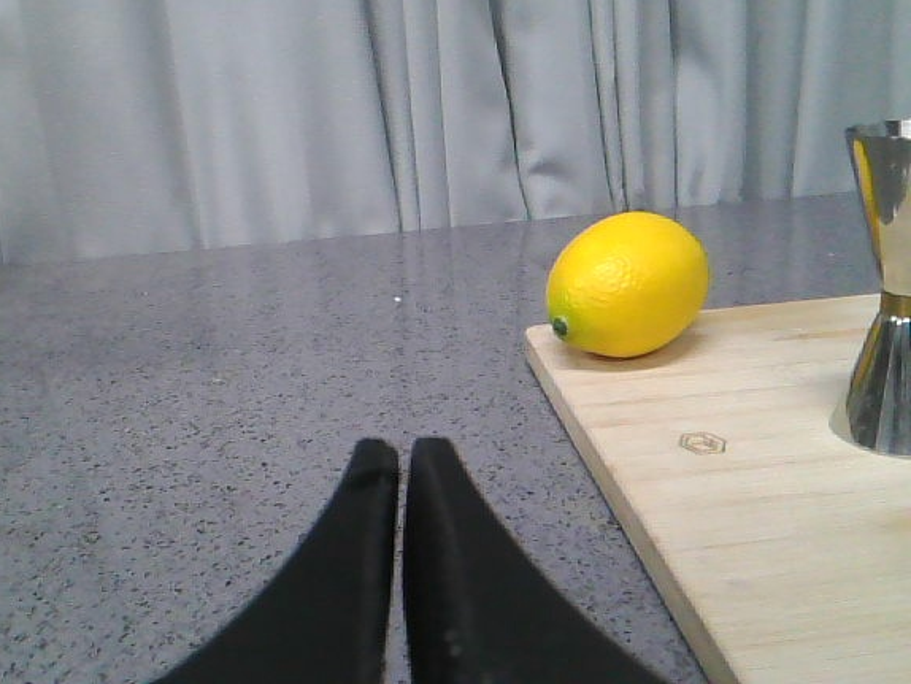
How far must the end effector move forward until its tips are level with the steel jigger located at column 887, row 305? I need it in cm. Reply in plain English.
Ignoring sideways offset, the steel jigger located at column 887, row 305 is ahead of the fingertips along the gripper's pointing direction by 16.4cm.
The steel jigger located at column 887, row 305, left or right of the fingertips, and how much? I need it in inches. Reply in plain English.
The side-to-side move that centers the gripper on the steel jigger located at column 887, row 305 is 7.0in to the right.
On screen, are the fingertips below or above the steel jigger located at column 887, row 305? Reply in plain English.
In the picture, the fingertips are below the steel jigger located at column 887, row 305.
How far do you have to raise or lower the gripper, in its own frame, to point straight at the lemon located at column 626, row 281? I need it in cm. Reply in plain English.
The up/down offset of the lemon located at column 626, row 281 from the tool axis, in the gripper's frame, is 5.7cm down.
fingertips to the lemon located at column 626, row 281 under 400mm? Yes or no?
Yes
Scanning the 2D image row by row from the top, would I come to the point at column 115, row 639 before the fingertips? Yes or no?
No.
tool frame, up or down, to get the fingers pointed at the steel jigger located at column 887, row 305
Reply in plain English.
In the gripper's own frame, pointing straight at the steel jigger located at column 887, row 305 requires the gripper to move down.
